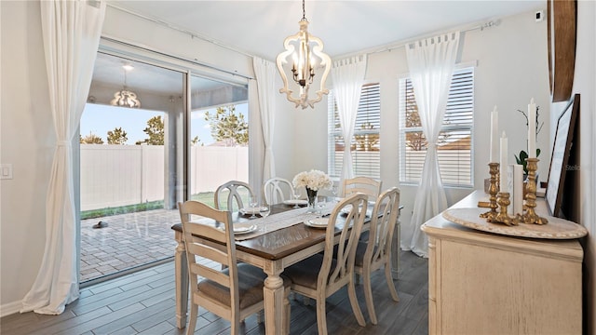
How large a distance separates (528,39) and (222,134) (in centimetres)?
367

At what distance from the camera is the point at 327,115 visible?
15.4ft

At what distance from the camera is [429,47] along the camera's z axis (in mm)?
3564

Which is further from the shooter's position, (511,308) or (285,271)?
(285,271)

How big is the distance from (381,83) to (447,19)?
1.08 meters

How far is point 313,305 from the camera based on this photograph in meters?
2.45

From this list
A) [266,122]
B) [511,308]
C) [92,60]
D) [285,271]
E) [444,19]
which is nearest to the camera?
[511,308]

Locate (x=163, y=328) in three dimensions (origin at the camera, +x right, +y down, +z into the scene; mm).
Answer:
(-952, 1143, 2115)

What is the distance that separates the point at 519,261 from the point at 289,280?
51.9 inches

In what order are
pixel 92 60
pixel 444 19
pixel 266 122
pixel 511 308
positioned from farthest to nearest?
pixel 266 122, pixel 444 19, pixel 92 60, pixel 511 308

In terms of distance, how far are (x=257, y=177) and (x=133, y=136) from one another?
68.2 inches

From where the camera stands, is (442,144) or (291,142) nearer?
(442,144)

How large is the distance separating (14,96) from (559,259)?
347 cm

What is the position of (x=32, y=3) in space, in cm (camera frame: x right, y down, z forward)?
(-216, -133, 243)

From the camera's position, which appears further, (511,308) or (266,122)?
(266,122)

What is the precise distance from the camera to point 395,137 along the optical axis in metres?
3.99

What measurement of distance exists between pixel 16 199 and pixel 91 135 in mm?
822

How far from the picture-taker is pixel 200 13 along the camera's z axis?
10.2 feet

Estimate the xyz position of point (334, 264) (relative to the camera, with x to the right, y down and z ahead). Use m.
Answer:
(0.27, 0.71, 2.18)

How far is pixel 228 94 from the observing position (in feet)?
13.8

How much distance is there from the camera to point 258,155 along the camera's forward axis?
4.40 meters

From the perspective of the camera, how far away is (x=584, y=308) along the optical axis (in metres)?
1.00

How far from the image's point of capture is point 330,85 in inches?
182
